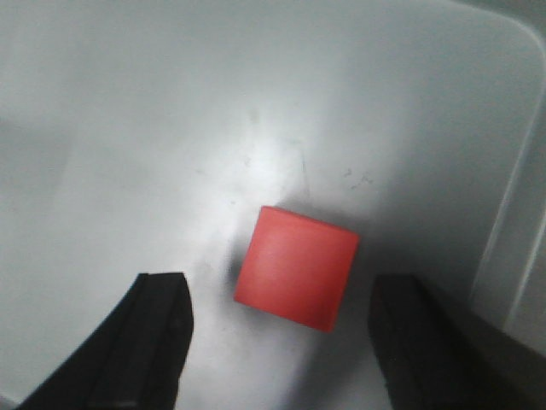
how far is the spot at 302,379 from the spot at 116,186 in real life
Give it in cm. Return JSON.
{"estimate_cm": 11}
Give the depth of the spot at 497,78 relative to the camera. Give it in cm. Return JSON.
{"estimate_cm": 17}
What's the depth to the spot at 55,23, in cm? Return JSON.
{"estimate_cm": 19}
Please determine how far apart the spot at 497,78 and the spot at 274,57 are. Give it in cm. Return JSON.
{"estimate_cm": 9}
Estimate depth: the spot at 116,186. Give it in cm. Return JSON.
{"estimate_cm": 18}
